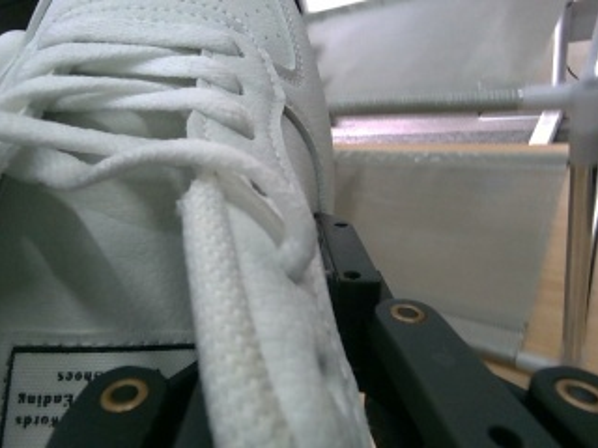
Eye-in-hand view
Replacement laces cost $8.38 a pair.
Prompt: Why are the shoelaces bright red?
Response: They aren't red; they're white.

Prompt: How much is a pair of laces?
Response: A pair of laces costs $8.38.

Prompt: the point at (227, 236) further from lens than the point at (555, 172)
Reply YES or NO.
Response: NO

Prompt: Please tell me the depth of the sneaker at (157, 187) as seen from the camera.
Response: approximately 93 millimetres

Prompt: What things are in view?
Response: A white sneaker with laces, black gripper parts, metal rods and pale grey panels are in view.

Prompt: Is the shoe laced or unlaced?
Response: Laced

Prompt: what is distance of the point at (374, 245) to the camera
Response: approximately 425 millimetres

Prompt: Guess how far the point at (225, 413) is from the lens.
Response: approximately 50 millimetres

